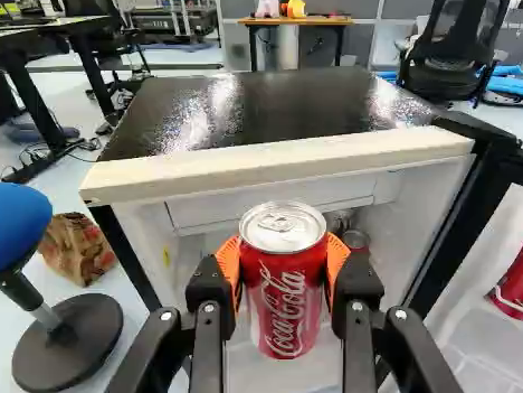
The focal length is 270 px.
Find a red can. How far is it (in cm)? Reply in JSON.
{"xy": [272, 281], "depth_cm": 14.5}
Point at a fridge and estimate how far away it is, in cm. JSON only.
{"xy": [443, 189], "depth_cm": 37.3}
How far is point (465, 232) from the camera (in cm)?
37.3
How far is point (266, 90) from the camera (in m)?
0.47
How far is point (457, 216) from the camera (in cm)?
37.8
